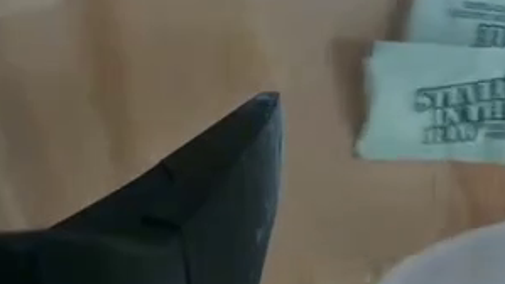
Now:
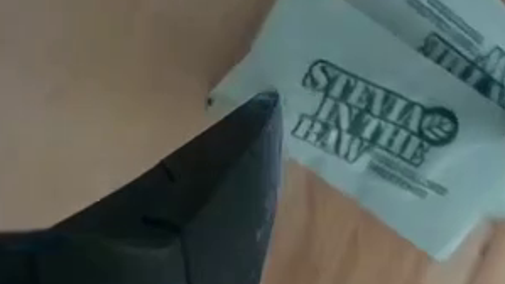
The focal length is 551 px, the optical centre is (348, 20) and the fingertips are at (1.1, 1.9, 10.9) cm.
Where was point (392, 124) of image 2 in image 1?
[488, 101]
